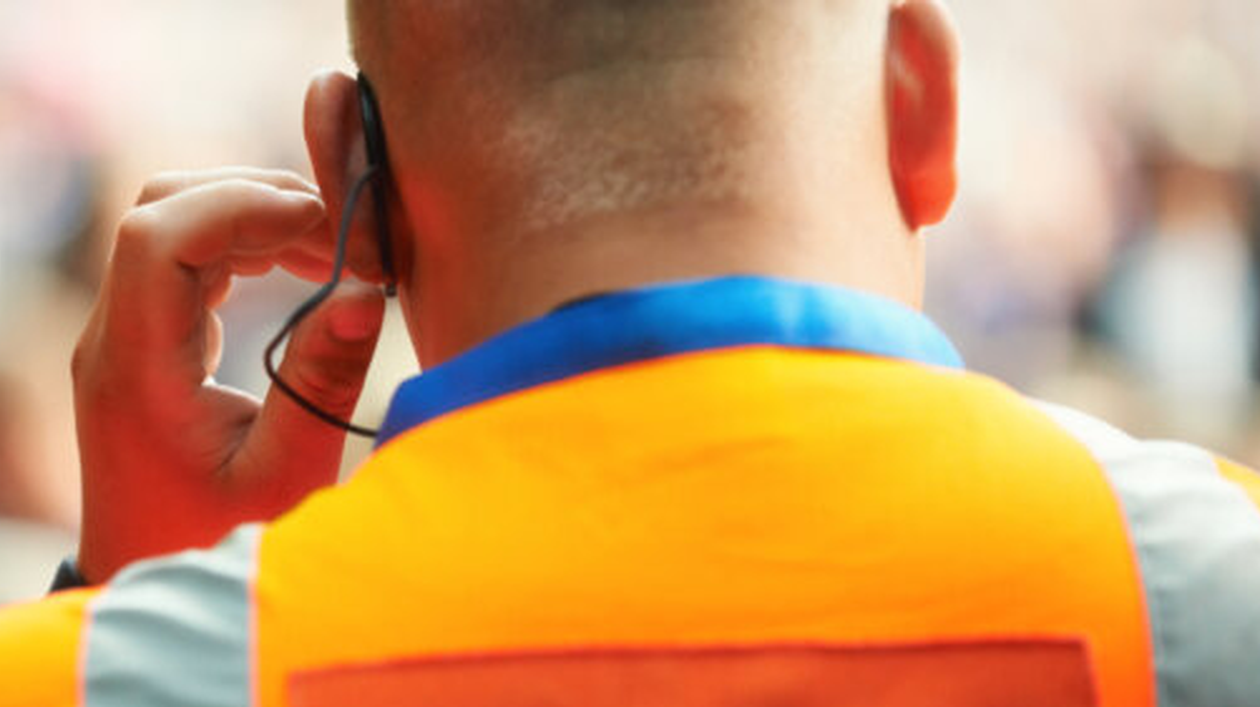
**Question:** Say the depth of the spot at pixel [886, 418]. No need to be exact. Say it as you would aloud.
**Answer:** Sixty-three centimetres

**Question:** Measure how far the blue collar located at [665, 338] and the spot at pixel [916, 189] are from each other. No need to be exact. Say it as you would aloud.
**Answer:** Ten centimetres

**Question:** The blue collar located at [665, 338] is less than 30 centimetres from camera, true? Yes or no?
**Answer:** No

